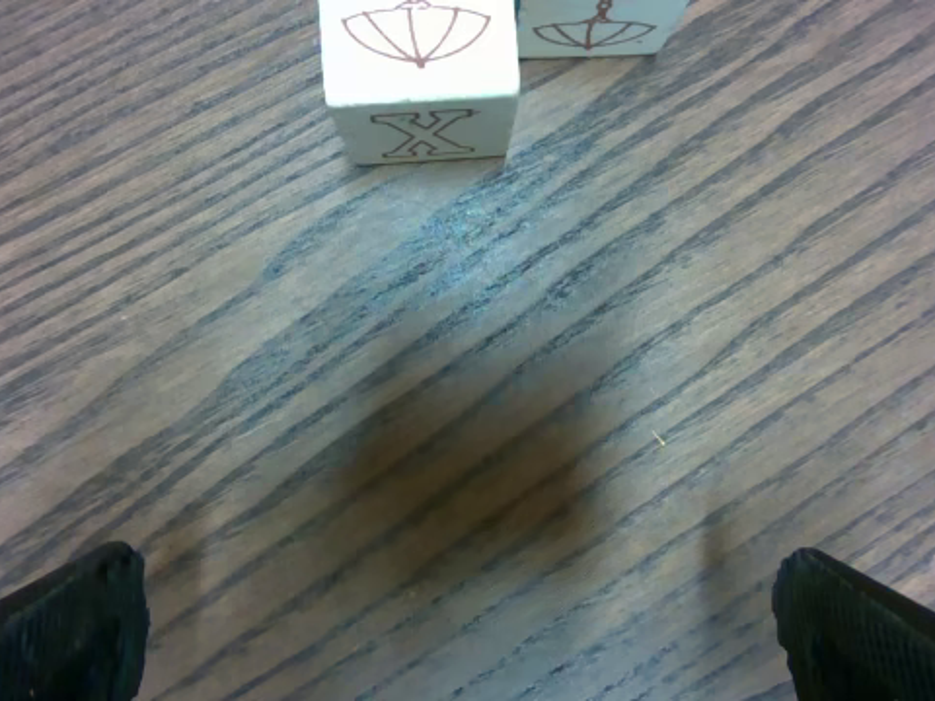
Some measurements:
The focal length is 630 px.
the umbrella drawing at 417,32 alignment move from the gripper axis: left: 9 millimetres, then up: 75 millimetres
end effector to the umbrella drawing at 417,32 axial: 33 millimetres
